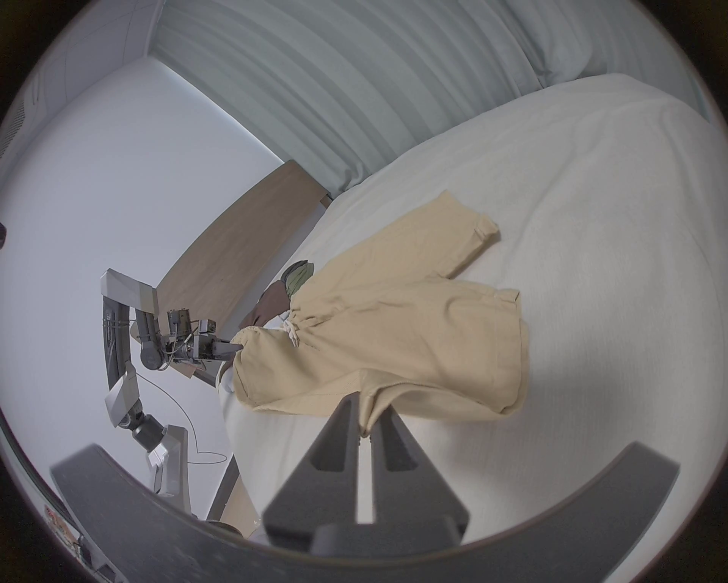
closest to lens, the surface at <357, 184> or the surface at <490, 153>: The surface at <490, 153>.
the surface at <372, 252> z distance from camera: 369 millimeters.
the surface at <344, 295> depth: 312 millimeters.
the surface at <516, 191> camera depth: 229 millimeters.
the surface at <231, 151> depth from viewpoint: 1012 millimeters.
